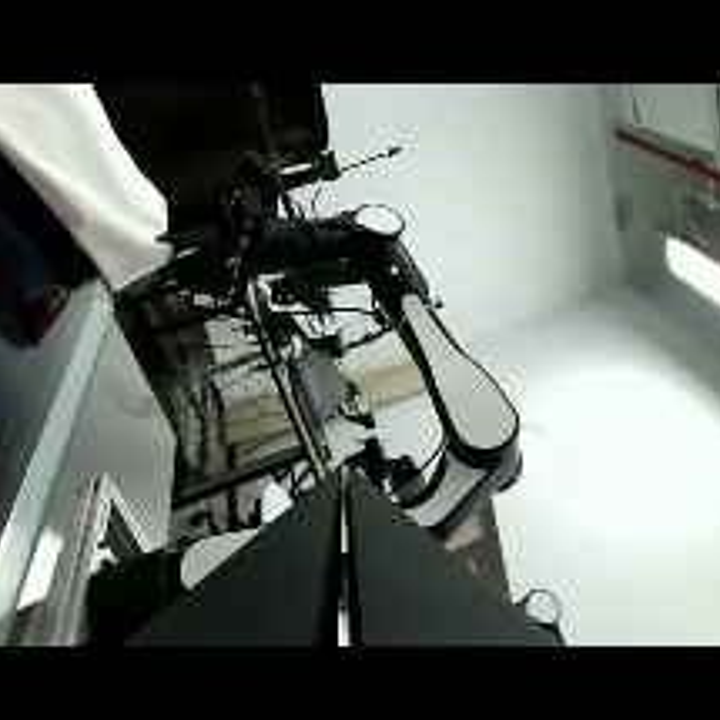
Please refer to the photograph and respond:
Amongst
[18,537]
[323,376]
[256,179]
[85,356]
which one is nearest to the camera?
[18,537]

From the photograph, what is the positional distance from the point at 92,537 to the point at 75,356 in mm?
256

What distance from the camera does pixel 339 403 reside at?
12.080 ft

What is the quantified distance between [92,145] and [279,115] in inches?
39.04

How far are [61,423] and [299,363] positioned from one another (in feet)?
8.48

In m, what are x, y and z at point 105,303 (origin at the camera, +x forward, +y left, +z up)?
(1.121, 0.357, 0.080)

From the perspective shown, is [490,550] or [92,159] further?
[490,550]

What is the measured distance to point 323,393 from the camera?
3556 millimetres

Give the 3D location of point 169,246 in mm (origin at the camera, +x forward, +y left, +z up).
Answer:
(842, 200, 120)

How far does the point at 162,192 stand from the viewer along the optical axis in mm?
1724

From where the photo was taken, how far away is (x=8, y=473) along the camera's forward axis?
683mm

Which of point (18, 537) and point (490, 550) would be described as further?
point (490, 550)

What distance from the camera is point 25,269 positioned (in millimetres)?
789

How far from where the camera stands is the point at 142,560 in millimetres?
716

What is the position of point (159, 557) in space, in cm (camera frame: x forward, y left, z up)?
(70.7, 17.9, -17.6)

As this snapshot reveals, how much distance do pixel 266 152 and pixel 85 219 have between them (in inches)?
38.63

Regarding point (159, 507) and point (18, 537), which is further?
point (159, 507)

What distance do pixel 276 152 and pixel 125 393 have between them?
841 millimetres

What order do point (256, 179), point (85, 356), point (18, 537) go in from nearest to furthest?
point (18, 537) < point (85, 356) < point (256, 179)

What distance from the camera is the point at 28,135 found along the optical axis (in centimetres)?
73.6

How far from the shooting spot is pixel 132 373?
1152 mm

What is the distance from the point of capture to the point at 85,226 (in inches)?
30.30

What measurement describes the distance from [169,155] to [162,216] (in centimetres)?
87.1
